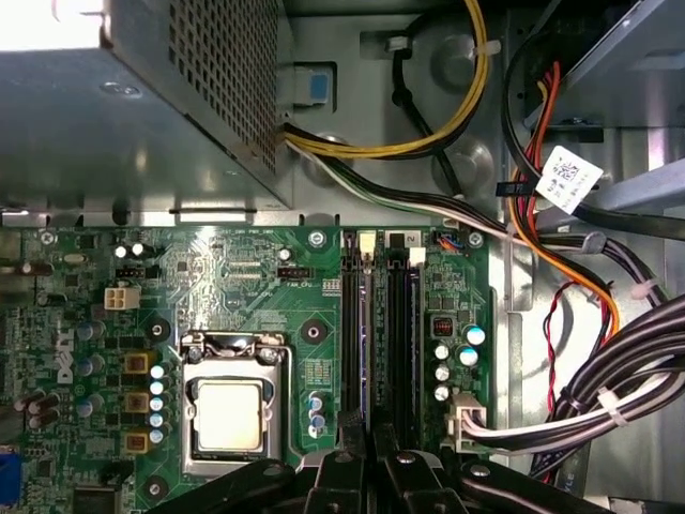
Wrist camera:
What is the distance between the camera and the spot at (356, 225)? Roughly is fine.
199mm
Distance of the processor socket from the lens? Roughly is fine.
191mm
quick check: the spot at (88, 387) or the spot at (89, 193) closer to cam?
the spot at (89, 193)
